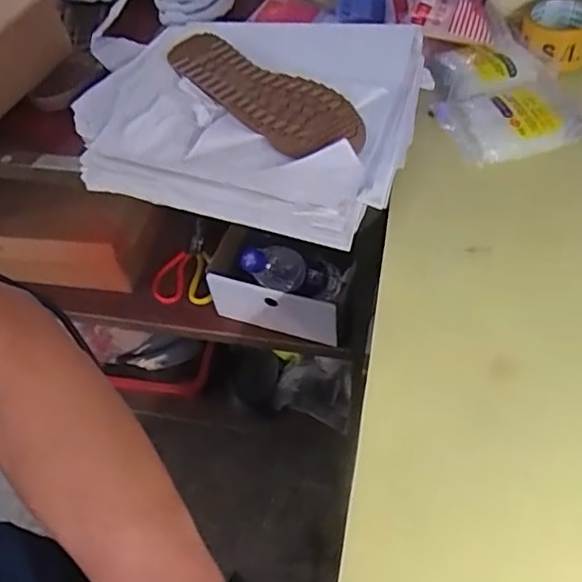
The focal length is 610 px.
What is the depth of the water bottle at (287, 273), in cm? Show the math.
Opposite edges: (239, 257), (344, 285)
Real span: about 15.2 cm
Span in the image = sqrt((344 - 239)^2 + (285 - 257)^2) = 109 px
Distance = focal length * real span / span in the image = 610 * 15.2 / 109 = 85.1 cm
